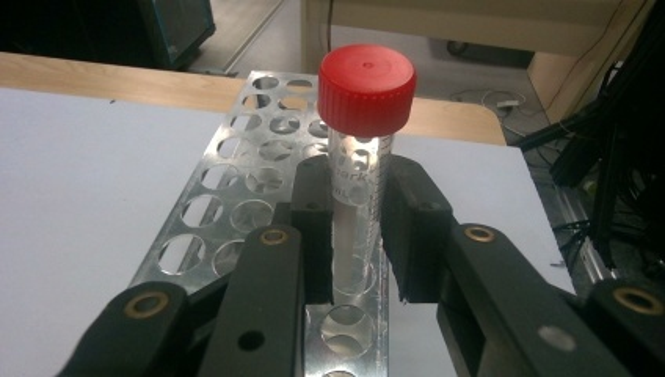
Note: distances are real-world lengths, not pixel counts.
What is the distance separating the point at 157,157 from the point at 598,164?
1468 mm

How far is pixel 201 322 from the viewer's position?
66 mm

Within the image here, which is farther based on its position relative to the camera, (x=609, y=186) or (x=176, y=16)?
(x=176, y=16)

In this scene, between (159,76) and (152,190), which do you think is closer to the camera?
(152,190)

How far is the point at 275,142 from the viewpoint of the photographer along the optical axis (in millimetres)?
194

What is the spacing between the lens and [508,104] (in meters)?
1.645

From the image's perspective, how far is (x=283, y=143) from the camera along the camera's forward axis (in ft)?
0.636

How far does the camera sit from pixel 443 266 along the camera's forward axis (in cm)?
7.9

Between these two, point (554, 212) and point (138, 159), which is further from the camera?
point (554, 212)

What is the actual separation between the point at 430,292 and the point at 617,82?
1.270 meters

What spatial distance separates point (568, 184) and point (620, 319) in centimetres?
151.6

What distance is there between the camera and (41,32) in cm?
113.5

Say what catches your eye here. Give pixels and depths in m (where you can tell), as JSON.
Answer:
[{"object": "metal rack", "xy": [237, 195], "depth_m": 0.166}, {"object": "clear red-capped tube", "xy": [361, 132]}]

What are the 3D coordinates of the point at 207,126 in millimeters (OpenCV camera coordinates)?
(-117, -58, 320)

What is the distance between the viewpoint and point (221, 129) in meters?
0.201

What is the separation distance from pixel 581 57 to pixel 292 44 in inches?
56.42

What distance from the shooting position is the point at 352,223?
9.3 cm

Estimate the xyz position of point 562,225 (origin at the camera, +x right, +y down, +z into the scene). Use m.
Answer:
(0.791, 0.127, 1.164)
